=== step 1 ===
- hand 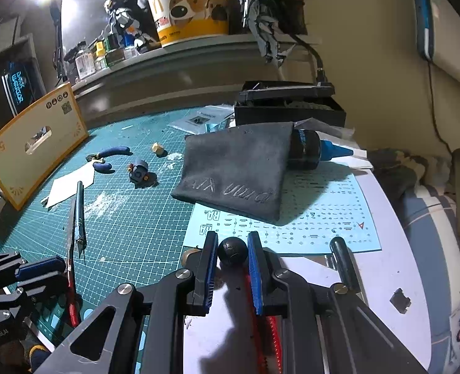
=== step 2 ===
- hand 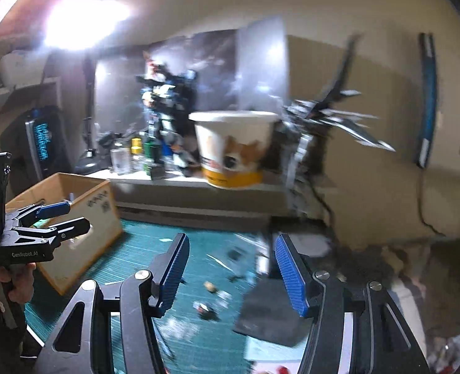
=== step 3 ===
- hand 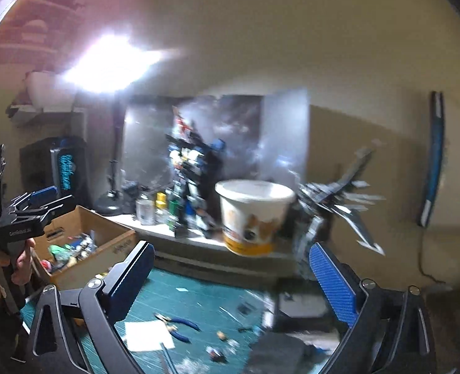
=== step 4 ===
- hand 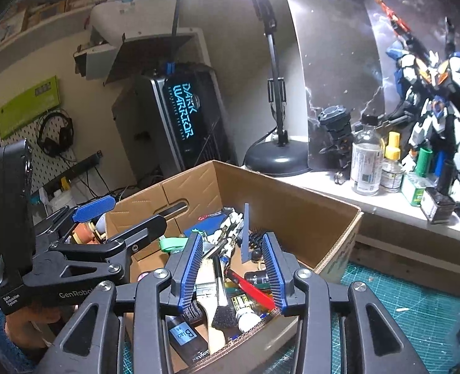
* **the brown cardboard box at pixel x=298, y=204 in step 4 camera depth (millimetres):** 270
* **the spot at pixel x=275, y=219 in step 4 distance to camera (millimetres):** 327
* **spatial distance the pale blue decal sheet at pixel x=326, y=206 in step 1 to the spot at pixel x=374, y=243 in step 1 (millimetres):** 54
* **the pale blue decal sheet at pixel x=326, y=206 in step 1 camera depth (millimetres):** 148
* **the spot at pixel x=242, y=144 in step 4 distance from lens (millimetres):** 579
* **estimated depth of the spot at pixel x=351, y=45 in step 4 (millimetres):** 212
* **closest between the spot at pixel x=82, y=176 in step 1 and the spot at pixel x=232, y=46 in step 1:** spot at pixel x=82, y=176 in step 1
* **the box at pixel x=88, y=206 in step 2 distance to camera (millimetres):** 337
